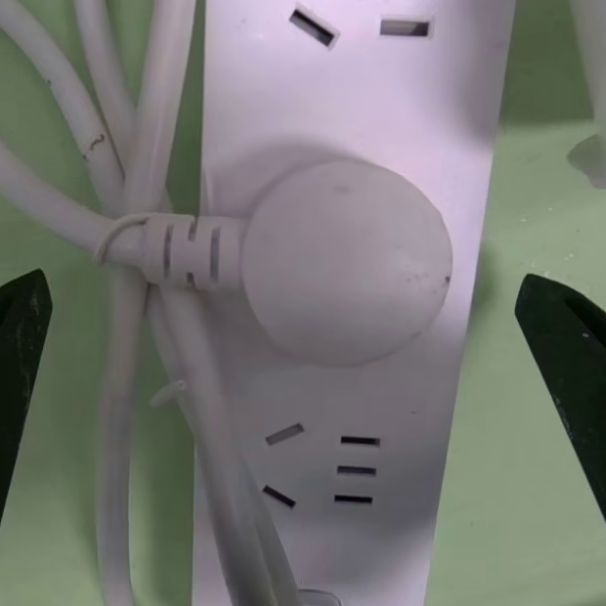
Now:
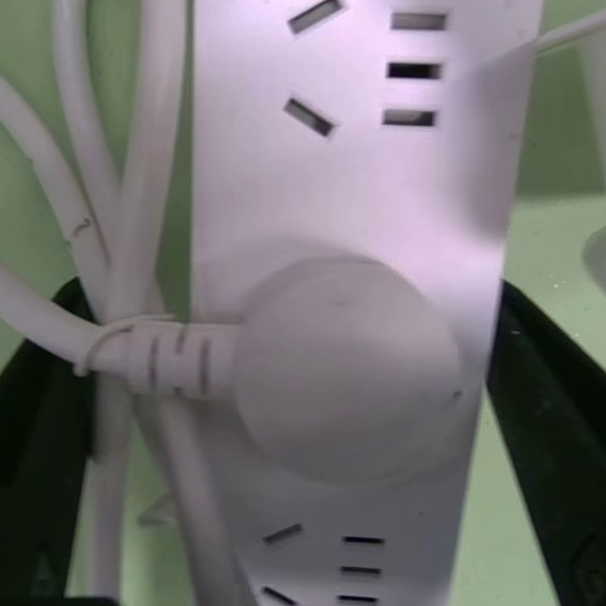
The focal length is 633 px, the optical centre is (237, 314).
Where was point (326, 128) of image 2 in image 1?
[328, 38]
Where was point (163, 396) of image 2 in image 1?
[175, 285]
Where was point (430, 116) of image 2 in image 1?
[424, 27]
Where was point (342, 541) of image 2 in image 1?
[340, 441]
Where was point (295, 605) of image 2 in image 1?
[295, 505]
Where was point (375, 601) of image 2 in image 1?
[371, 500]
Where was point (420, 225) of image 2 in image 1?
[420, 125]
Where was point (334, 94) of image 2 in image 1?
[336, 5]
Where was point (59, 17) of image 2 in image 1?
out of view
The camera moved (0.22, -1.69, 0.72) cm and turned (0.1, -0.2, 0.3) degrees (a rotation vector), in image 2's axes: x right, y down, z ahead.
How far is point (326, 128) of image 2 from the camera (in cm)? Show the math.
Same point in image 1: (328, 38)
Lens distortion: small
With the camera's turn undone = (328, 38) rotated by (-0.1, 0.2, -0.3) degrees = (329, 39)
Disparity in y = 39 − 128 = -89 px
Pixels from centre = 39 − 314 = -275 px
Depth = (focal length × move down − pixels from centre × move ahead) / disparity = (633 × (-1.69) − (-275) × 0.72) / (-89) = (-1069.77 − (-198)) / (-89) = -871.77 / (-89) = 9.8 cm
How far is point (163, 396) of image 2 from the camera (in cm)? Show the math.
Same point in image 1: (175, 285)
Lens distortion: small
With the camera's turn undone = (175, 285) rotated by (-0.1, 0.2, -0.3) degrees = (177, 286)
Disparity in y = 286 − 396 = -110 px
Pixels from centre = 286 − 314 = -28 px
Depth = (focal length × move down − pixels from centre × move ahead) / disparity = (633 × (-1.69) − (-28) × 0.72) / (-110) = (-1069.77 − (-20.16)) / (-110) = -1049.61 / (-110) = 9.5 cm
